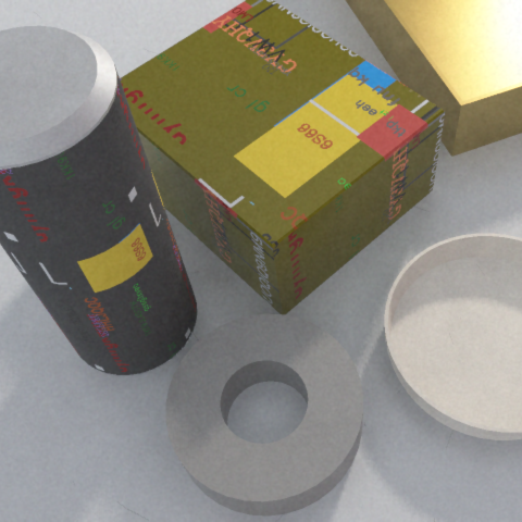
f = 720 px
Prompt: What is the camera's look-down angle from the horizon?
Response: 56 deg

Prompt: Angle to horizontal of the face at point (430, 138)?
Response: 90 deg

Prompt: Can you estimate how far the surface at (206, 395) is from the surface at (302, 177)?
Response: 89 millimeters

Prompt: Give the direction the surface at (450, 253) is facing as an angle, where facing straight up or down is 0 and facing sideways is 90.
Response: 80 deg

